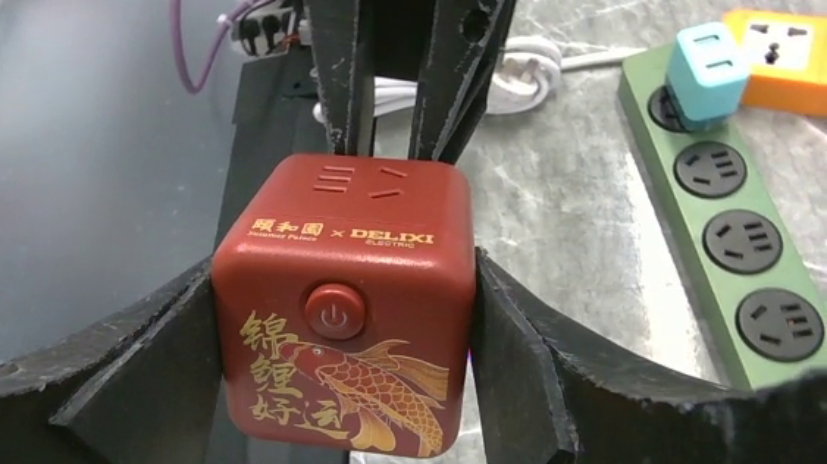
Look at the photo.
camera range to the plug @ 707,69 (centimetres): 30.3
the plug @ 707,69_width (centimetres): 4.4
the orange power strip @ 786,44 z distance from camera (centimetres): 34.3
